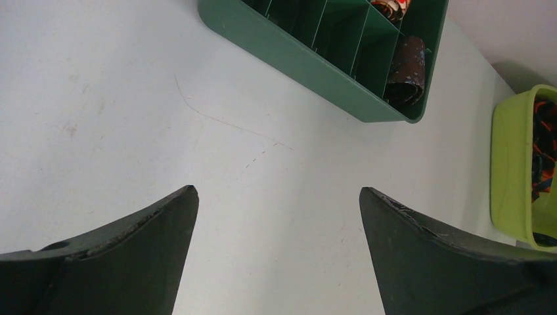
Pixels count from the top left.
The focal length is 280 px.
Along the image's vertical axis, the fabric at (x=404, y=88) is displaced from the green divider tray at (x=326, y=39) in this direction: down.
Direction to move the gripper sideways, away from the fabric at (x=404, y=88): left.
In image coordinates, the gripper lies on the following side of the green divider tray at (x=326, y=39): left.
